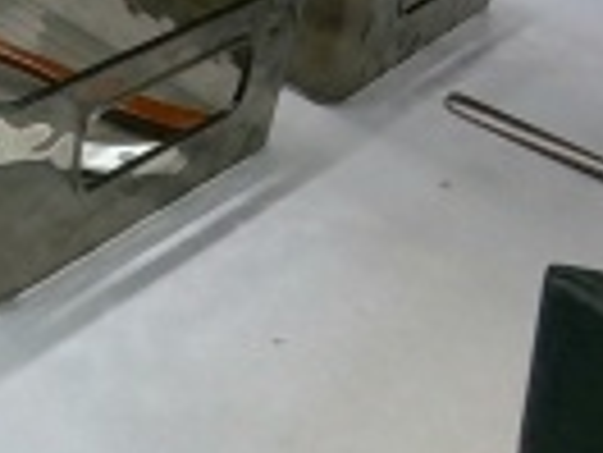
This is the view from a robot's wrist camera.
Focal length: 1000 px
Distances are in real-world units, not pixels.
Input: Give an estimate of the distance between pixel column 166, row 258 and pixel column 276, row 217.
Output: 5 cm
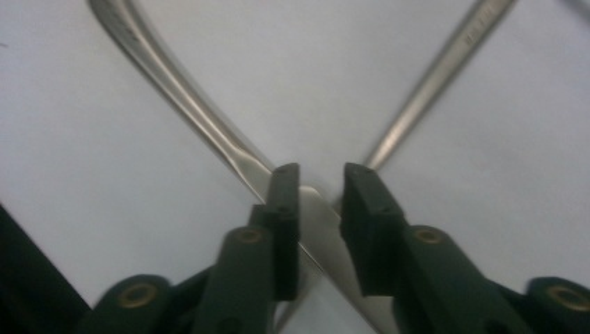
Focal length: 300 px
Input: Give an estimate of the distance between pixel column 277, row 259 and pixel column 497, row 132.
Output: 11 cm
